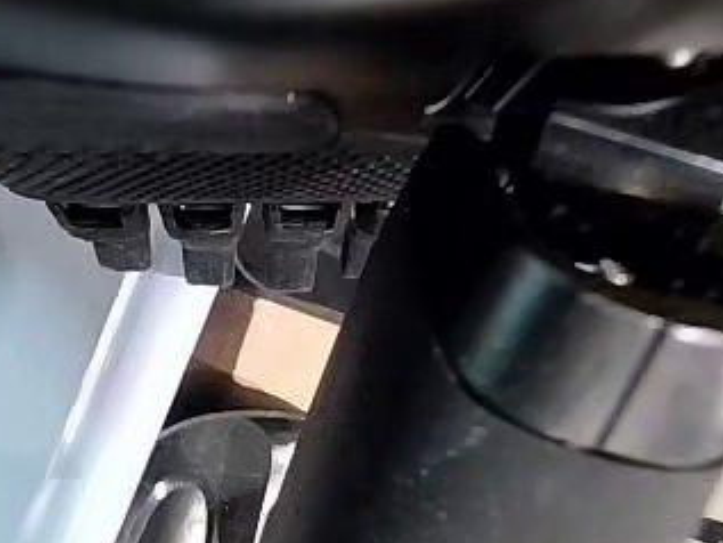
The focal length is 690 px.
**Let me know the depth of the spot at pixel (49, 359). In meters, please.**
The estimated depth of the spot at pixel (49, 359) from the camera is 0.271m.

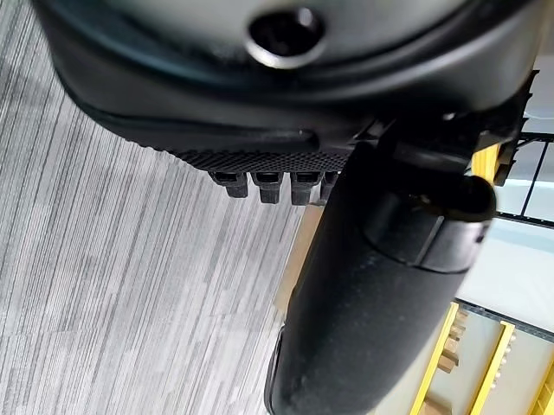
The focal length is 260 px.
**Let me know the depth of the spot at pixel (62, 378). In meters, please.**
The estimated depth of the spot at pixel (62, 378) from the camera is 0.646m.

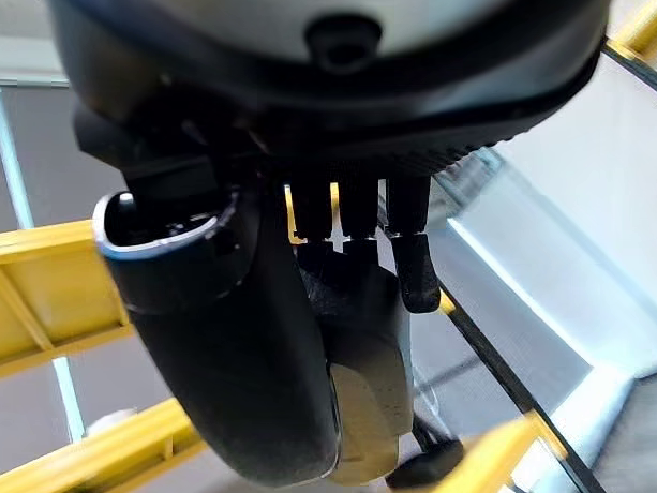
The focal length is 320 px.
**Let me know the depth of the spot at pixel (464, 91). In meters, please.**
The estimated depth of the spot at pixel (464, 91) from the camera is 0.052m.

